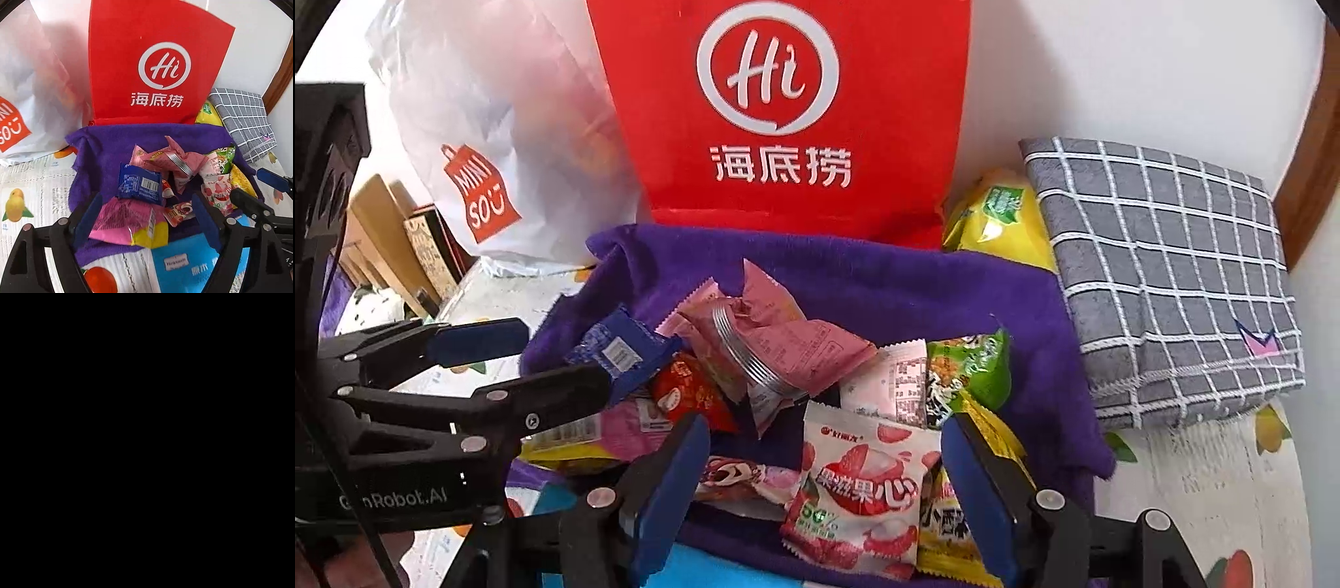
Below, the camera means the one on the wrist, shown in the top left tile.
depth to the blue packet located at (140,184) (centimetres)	15.6
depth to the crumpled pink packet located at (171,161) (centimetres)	19.2
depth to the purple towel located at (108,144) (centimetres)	25.9
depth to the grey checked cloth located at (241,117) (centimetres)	35.2
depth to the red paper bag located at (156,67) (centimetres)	18.7
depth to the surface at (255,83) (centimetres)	37.9
